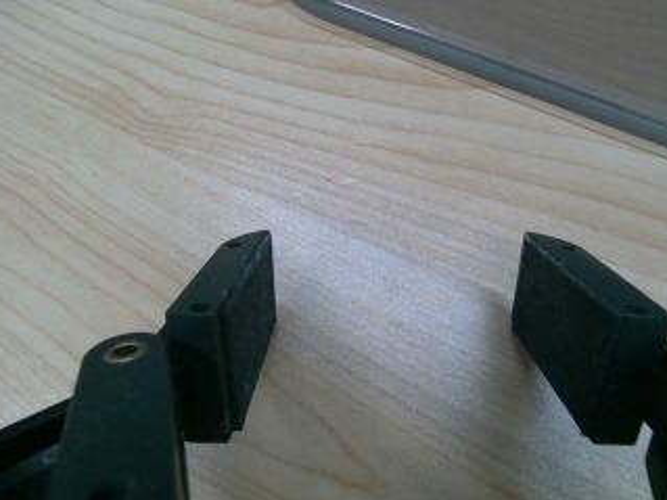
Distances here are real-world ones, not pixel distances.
[request] Measure the straight-line distance from point column 511, row 438 to point column 387, row 143. A rough figure will do.
[reply] 84 millimetres
[request] Checking: how far is point column 387, row 143 from my camera right now? A rough figure will do.
[reply] 132 millimetres
[request] Which has the lower depth value, point column 421, row 160 or point column 450, row 478?
[reply] Point column 450, row 478
[request] camera to point column 189, row 118 distance pls
A rough figure will do.
[reply] 140 millimetres
[request] Which is nearest the camera out of point column 293, row 155 and point column 511, row 438?
[reply] Point column 511, row 438
